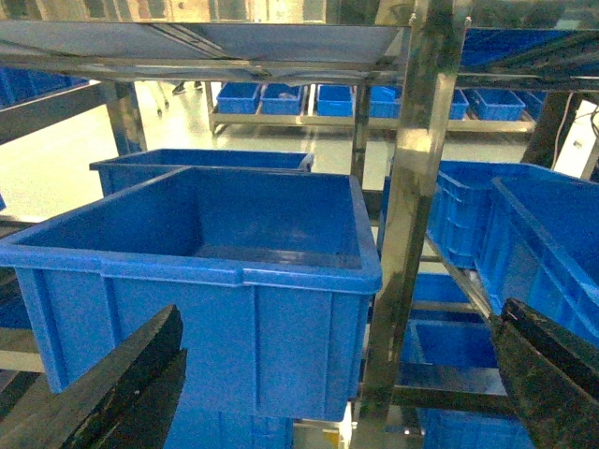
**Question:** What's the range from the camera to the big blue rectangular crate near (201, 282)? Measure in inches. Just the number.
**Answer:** 12.4

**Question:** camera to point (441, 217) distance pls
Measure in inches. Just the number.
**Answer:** 32.6

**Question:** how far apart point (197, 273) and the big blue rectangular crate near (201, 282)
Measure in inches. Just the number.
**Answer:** 0.3

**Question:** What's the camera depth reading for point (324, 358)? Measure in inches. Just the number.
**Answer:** 13.6

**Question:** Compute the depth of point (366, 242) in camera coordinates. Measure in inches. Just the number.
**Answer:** 15.0

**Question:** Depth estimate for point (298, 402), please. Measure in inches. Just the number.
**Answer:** 14.6

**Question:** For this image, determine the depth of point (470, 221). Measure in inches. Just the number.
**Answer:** 27.9

